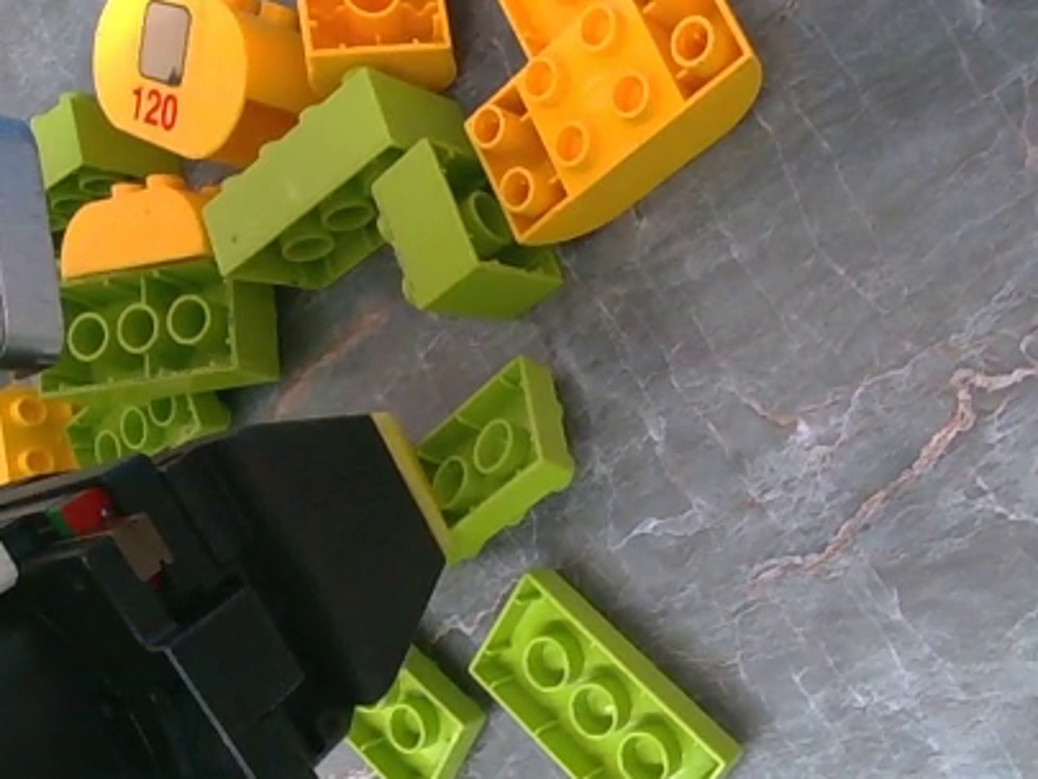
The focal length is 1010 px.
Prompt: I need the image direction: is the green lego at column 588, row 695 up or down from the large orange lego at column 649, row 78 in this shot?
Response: Down

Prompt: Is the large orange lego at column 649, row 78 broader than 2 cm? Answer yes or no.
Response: Yes

